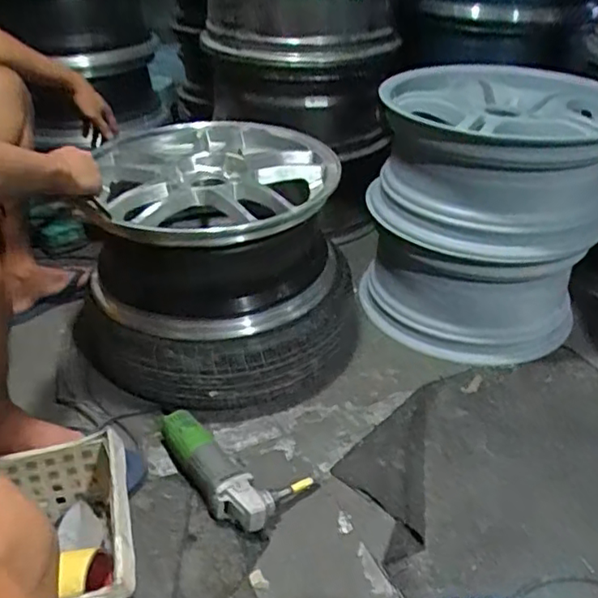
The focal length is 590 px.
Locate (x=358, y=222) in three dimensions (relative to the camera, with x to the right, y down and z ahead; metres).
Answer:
(0.157, -0.201, 1.558)

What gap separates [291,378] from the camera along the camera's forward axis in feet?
3.397

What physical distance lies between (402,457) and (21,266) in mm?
857

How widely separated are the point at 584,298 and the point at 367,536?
0.777 meters

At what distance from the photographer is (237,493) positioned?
0.815m

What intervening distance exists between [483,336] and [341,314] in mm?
310

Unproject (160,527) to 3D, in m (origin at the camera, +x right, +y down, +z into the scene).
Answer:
(-0.196, 0.324, 0.841)

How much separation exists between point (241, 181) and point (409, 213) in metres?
0.323

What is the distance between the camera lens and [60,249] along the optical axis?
5.227 feet

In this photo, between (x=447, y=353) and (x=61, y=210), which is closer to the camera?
(x=447, y=353)

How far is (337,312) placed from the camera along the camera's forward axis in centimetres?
105.2

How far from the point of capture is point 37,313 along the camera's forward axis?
131.9 cm

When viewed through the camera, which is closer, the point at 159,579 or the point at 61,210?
the point at 159,579

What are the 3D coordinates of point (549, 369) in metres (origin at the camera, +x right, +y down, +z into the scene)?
(0.476, 0.133, 1.125)

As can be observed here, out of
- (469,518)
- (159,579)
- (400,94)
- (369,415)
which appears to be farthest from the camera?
(400,94)

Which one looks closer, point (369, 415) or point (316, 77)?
point (369, 415)

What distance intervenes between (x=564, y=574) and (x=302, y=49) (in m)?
1.039

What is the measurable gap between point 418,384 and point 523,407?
185mm

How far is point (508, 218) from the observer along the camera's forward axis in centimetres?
106.0

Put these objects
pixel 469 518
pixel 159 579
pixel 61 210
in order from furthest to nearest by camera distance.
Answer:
1. pixel 61 210
2. pixel 469 518
3. pixel 159 579

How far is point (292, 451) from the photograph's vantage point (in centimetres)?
95.0

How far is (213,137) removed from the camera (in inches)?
47.60

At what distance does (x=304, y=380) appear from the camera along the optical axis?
1.056m
